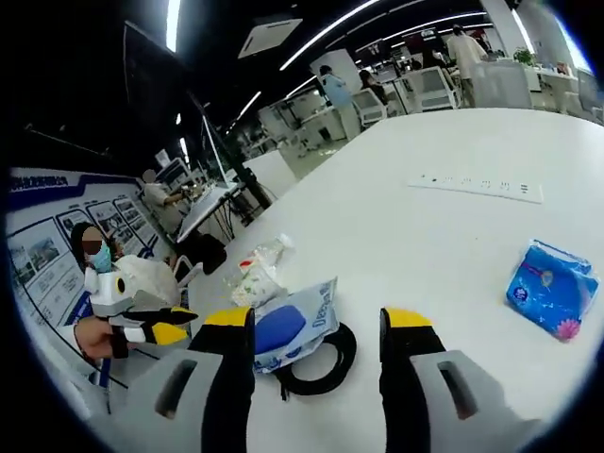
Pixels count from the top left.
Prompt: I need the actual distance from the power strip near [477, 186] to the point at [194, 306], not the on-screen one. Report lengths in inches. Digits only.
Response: 27.7

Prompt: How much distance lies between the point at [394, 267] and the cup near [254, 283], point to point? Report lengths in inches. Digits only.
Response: 8.5

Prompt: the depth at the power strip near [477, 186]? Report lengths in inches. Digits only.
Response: 10.6

